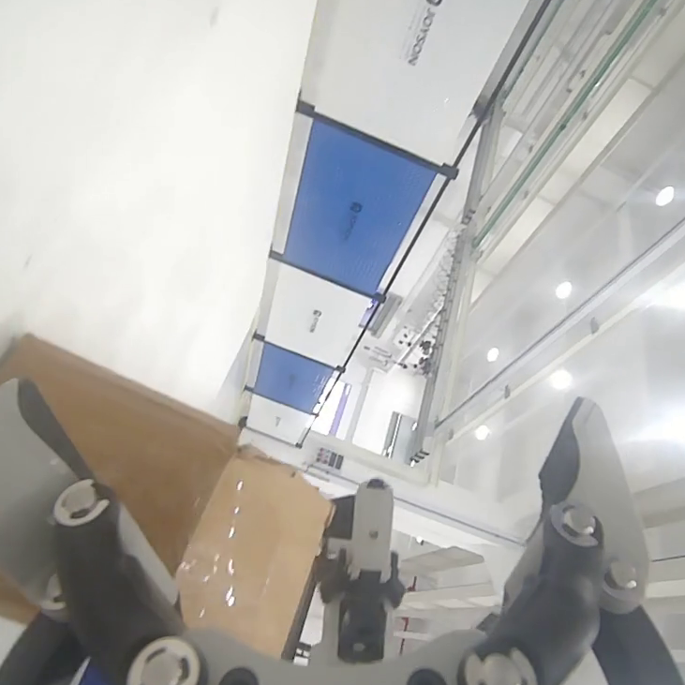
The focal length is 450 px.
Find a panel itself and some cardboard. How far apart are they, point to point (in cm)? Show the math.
Panel itself: pixel (358, 201), depth ~ 352.5 cm
Cardboard: pixel (174, 465), depth ~ 14.3 cm
Offset across the image ~ 146.1 cm
Depth offset = 352.5 - 14.3 = 338.2 cm
Straight-line distance = sqrt(offset across the image**2 + depth offset**2) = sqrt(146.1**2 + 338.2**2) = 368.4 cm
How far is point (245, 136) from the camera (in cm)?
30.3
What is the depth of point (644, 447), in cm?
516.0
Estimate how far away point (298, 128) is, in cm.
323.6
